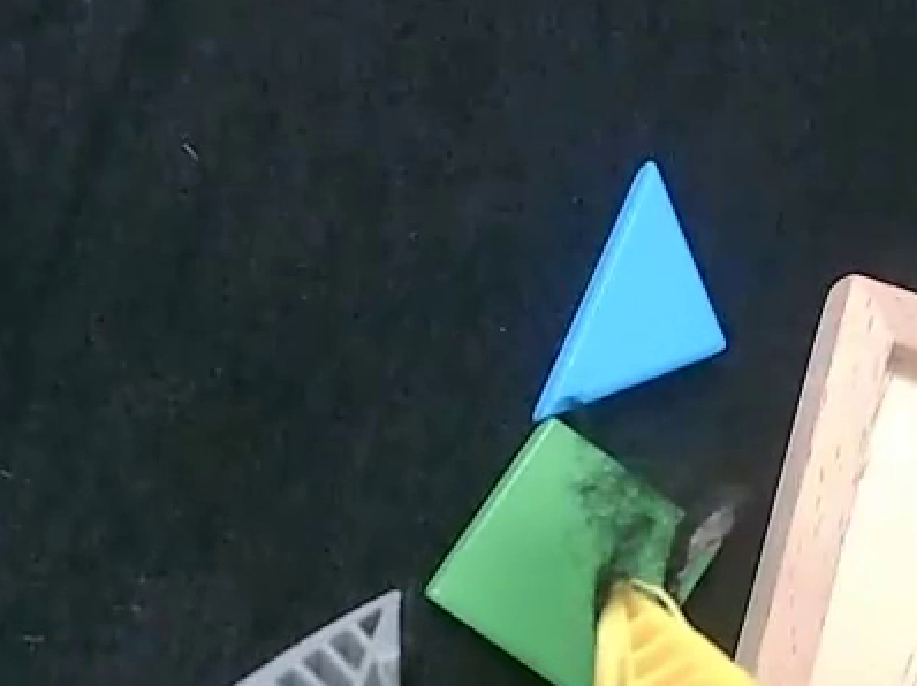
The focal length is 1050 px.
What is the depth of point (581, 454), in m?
0.163
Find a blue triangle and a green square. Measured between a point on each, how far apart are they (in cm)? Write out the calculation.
Blue triangle: at (646, 323), depth ≈ 16.5 cm
Green square: at (565, 514), depth ≈ 16.2 cm
Difference in the image plane ≈ 3.3 cm
Depth difference = 16.5 - 16.2 = 0.3 cm
Straight-line distance = sqrt(difference in the image plane^2 + depth difference^2) = sqrt(3.3^2 + 0.3^2) = 3.3 cm
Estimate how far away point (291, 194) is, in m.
0.167
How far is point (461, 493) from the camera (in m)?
0.167
